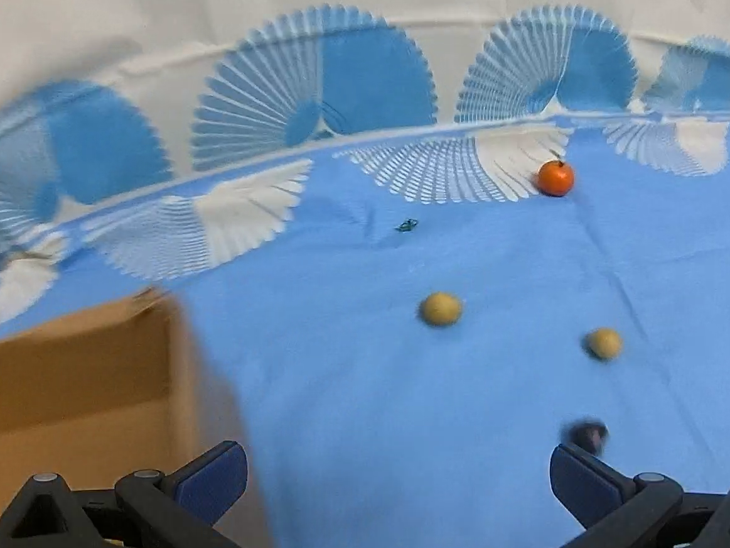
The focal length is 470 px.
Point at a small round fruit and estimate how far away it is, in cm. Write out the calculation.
Position in the image: (443, 308)
Edges: (420, 309), (461, 309)
Span in pixels = 461 − 420 = 41 px
Real span ≈ 3.2 cm
Distance from the camera = focal length × real span / span in pixels = 470 × 3.2 / 41 = 36.7 cm
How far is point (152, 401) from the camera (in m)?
0.299
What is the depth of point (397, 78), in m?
0.448
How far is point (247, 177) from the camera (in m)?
0.445
